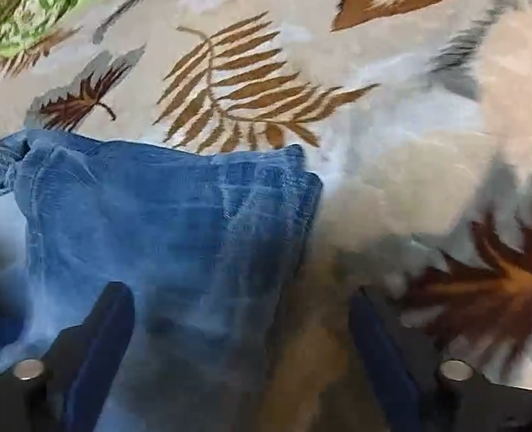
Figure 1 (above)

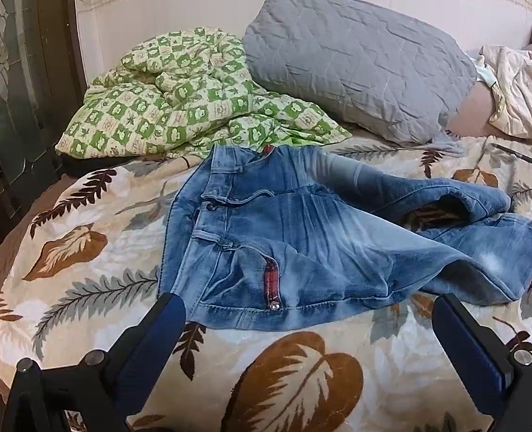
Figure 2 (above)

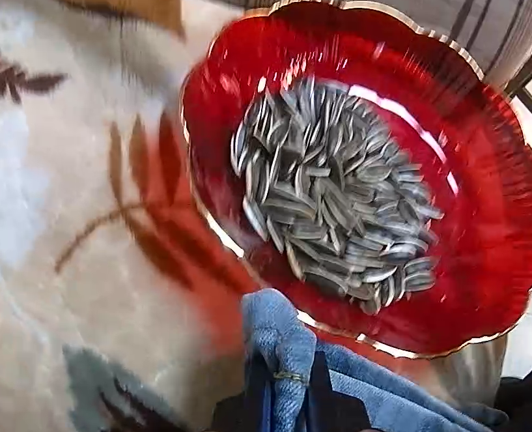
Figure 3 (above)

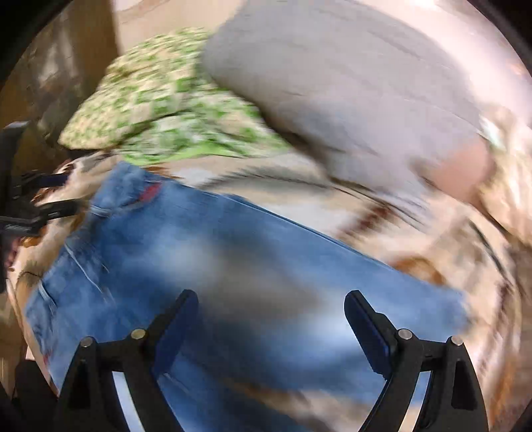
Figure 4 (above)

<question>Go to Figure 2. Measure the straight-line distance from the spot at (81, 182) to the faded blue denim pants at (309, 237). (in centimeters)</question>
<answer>46.5cm</answer>
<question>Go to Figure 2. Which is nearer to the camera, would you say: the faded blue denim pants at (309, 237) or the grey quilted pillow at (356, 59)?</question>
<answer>The faded blue denim pants</answer>
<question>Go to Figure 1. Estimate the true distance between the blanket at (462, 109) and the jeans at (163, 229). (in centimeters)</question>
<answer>13.6cm</answer>
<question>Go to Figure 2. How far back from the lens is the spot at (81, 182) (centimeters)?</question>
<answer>49.8cm</answer>
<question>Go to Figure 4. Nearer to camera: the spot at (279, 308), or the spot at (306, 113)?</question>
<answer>The spot at (279, 308)</answer>
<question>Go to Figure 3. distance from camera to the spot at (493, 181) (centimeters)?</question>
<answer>22.2cm</answer>
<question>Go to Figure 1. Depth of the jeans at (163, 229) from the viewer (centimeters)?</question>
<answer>16.6cm</answer>
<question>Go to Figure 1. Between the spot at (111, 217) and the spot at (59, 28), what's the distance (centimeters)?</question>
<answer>41.0cm</answer>
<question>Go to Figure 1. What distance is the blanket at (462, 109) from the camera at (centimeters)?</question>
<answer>15.5cm</answer>
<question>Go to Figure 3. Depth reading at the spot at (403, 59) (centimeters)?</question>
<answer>23.6cm</answer>
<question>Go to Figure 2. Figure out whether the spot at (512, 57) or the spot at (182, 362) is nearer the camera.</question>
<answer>The spot at (182, 362)</answer>
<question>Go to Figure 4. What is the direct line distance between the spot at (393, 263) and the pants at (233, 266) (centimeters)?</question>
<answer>19.4cm</answer>
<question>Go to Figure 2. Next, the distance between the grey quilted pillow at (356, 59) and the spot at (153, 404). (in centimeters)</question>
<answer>70.6cm</answer>
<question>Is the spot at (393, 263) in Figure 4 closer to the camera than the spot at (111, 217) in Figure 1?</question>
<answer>No</answer>
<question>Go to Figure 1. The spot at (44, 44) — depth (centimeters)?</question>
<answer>43.7cm</answer>
